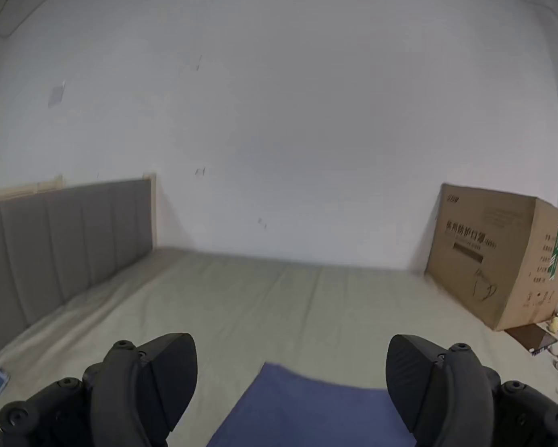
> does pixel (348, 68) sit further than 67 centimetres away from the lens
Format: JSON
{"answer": true}
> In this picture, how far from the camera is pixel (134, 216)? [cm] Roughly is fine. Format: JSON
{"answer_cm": 93}
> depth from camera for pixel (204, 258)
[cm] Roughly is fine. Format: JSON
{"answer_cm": 104}
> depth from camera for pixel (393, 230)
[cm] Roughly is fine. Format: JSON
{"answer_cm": 108}
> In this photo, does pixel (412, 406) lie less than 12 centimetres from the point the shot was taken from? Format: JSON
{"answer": true}
